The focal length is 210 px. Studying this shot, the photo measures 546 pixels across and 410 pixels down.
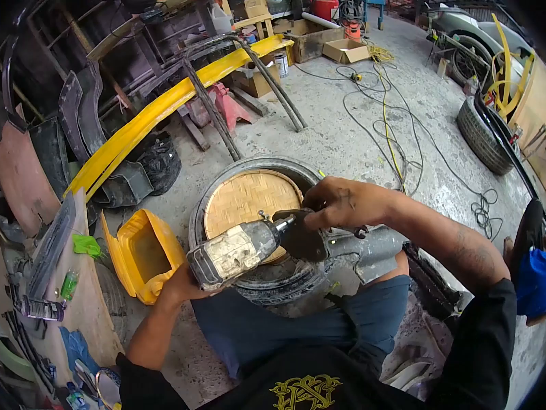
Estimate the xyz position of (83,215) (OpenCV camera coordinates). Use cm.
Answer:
(-79.9, 3.3, 61.1)

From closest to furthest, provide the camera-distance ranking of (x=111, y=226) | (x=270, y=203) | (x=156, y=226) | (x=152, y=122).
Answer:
(x=270, y=203) → (x=156, y=226) → (x=152, y=122) → (x=111, y=226)

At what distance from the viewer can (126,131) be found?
0.970 m

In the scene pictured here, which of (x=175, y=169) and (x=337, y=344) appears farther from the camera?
(x=175, y=169)

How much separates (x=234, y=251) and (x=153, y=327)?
0.212m

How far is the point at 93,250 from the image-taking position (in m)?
0.535

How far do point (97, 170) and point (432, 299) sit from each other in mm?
1918

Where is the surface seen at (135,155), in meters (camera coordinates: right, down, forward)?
(-0.919, -0.345, 1.162)

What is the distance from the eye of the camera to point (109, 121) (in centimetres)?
135.8

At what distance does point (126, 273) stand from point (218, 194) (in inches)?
21.82

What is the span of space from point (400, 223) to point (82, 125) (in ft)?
5.128

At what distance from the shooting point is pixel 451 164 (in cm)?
100.2

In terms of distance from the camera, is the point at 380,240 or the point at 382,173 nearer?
the point at 380,240

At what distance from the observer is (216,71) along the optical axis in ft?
3.700

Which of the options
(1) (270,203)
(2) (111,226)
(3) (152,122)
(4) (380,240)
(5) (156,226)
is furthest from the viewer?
(2) (111,226)

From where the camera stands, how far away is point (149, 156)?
44.68 inches

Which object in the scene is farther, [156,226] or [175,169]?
[175,169]

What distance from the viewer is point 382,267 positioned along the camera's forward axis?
39.5 centimetres

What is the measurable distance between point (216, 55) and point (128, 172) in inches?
38.01

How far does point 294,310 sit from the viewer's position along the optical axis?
2.665ft

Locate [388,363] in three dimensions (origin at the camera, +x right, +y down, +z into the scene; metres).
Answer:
(0.541, 0.705, 0.636)

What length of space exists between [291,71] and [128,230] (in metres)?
1.745

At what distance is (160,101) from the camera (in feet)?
3.431
